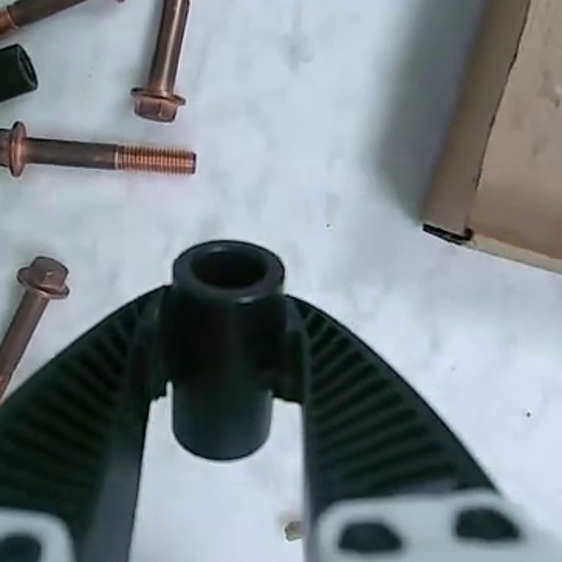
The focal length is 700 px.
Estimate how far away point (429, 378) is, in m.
0.262
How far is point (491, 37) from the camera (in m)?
0.231
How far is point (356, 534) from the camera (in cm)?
7.5
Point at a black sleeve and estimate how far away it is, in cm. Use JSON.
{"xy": [228, 356], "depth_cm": 12.2}
